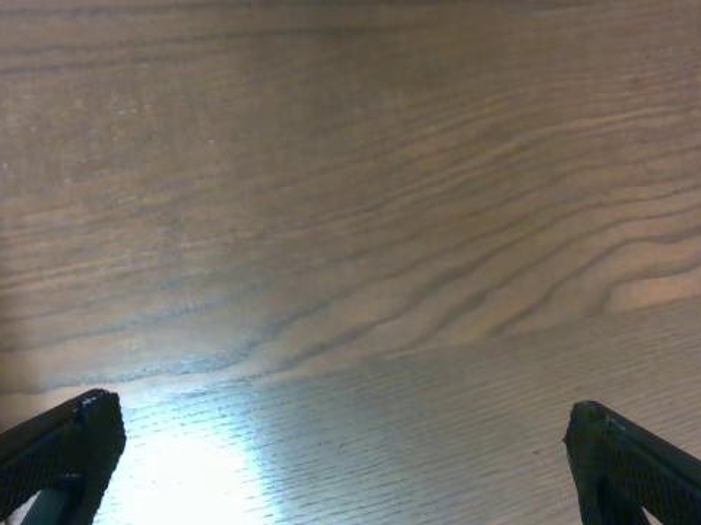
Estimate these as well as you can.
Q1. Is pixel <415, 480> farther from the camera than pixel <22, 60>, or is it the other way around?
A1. Pixel <415, 480>

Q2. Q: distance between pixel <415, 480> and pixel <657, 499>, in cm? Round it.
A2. 25 centimetres

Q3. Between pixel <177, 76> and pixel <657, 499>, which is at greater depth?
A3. Pixel <177, 76>

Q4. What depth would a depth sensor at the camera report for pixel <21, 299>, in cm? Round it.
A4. 26 centimetres

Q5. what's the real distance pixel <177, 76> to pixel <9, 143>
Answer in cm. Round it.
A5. 10 centimetres

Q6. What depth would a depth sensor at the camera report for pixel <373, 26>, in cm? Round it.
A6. 27 centimetres

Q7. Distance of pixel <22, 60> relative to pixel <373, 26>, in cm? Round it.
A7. 19 centimetres

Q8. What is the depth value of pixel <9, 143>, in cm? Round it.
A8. 25 centimetres

